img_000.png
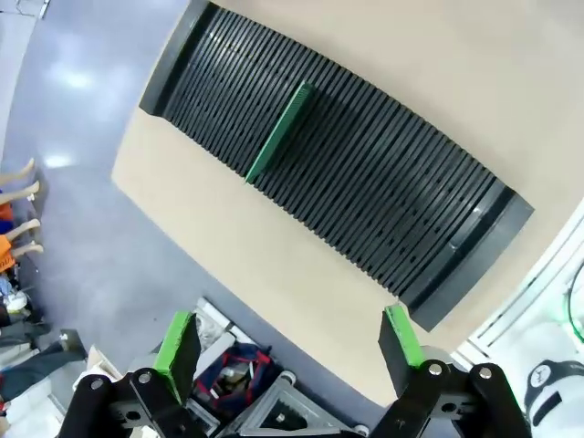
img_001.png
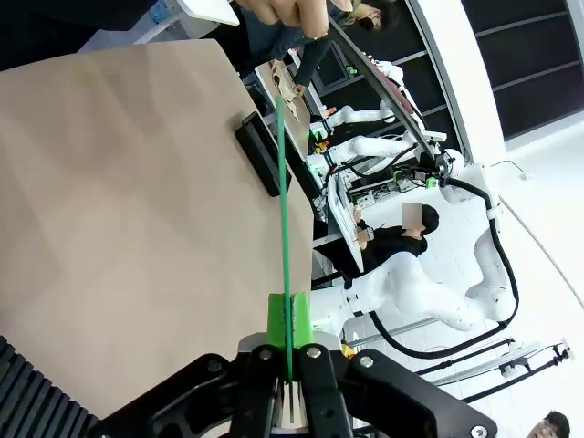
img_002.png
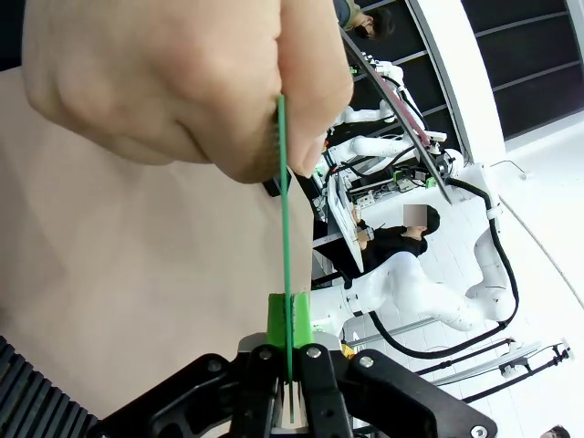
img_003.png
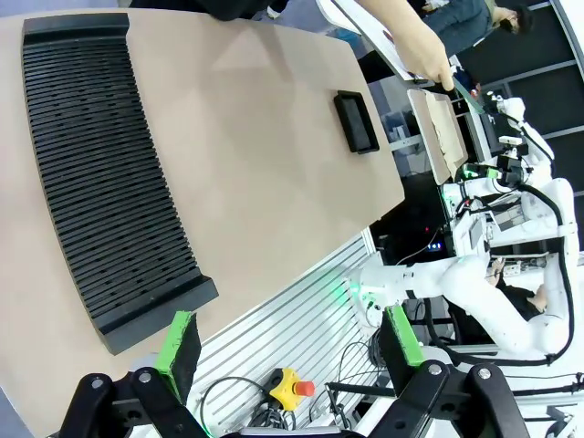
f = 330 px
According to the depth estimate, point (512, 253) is 4.517 m from the camera.
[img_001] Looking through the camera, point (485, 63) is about 3.625 m away.
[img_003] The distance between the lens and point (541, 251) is 4.155 m.
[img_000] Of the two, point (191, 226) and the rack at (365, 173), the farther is point (191, 226).
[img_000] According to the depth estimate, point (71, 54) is 1.831 m from the camera.
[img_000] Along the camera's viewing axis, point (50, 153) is 2.071 m out.
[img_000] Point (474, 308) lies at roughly 0.354 m from the camera.
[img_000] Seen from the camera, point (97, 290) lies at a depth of 2.119 m.
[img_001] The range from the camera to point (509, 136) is 4.094 m.
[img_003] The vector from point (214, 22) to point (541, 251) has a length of 5.491 m.
